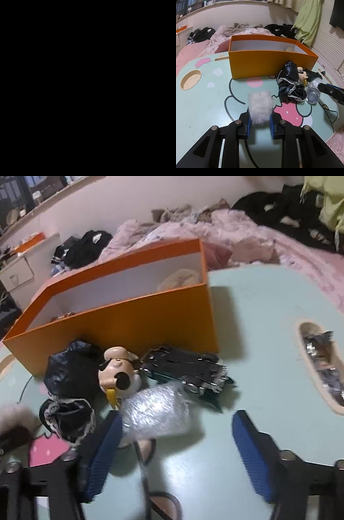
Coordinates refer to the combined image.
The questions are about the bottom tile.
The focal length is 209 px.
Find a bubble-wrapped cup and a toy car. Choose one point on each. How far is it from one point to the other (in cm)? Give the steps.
Bubble-wrapped cup: at (156, 410), depth ≈ 13.9 cm
Toy car: at (190, 370), depth ≈ 15.8 cm
Difference across the image ≈ 3.6 cm
Depth difference = 15.8 − 13.9 = 1.9 cm
Distance = √(difference across the image² + depth difference²) = √(3.6² + 1.9²) = 4.1 cm
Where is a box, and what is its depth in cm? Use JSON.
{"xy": [125, 319], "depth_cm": 17.9}
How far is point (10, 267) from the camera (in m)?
1.063
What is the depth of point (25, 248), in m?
1.092
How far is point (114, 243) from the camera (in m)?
1.019
